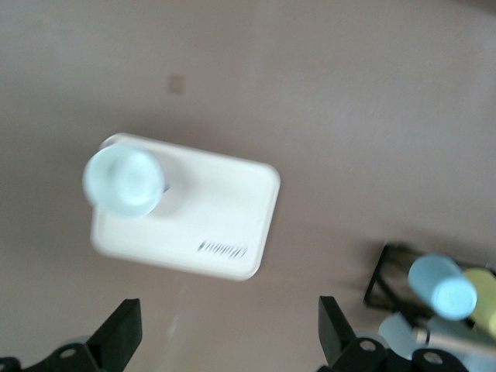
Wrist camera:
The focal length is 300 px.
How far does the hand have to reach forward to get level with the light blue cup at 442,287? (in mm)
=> 234 millimetres
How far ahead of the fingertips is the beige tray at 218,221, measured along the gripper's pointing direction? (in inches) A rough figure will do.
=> 15 inches
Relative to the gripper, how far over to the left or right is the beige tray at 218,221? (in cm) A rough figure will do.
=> 5 centimetres to the left
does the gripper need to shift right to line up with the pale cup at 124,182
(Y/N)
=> N
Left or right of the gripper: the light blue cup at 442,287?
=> right
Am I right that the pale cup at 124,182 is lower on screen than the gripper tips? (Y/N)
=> N
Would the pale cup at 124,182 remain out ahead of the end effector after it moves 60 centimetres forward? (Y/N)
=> N
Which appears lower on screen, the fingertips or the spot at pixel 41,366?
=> the spot at pixel 41,366
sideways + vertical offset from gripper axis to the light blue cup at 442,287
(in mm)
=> 270 millimetres to the right, 91 millimetres down
